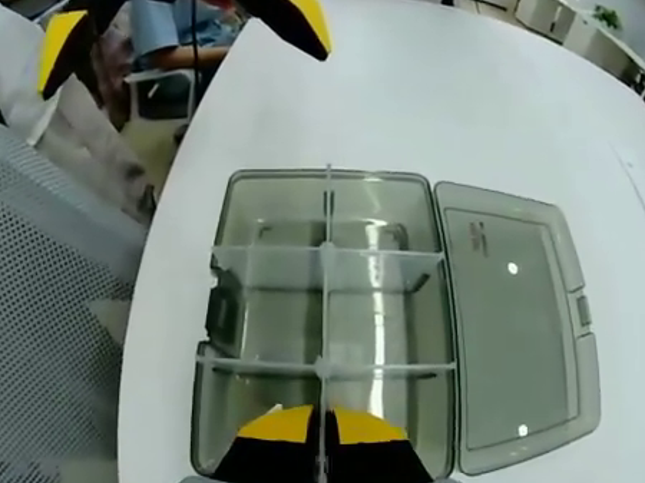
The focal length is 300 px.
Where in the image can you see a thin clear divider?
[324, 311]

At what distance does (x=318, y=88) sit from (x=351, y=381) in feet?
0.906

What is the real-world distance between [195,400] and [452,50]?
19.71 inches

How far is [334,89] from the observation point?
290mm

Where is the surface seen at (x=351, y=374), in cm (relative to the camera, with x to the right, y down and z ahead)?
(1.7, 7.4, 15.8)

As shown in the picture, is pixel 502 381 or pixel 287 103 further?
pixel 287 103

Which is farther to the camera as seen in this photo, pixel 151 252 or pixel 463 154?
pixel 463 154

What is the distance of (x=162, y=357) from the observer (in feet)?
0.534

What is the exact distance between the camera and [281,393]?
0.501 feet

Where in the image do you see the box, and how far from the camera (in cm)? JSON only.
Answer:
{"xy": [207, 397], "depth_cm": 11.8}

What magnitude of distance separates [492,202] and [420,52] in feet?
0.958

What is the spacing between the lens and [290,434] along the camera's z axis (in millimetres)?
80

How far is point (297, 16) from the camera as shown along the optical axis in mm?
131

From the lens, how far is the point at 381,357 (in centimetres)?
16.2

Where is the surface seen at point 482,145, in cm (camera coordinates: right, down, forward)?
(15.1, -9.5, 25.1)

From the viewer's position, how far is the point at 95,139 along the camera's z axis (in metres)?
0.214

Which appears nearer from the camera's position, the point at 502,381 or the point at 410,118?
the point at 502,381

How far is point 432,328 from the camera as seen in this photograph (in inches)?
5.79

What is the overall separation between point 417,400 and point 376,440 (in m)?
0.081
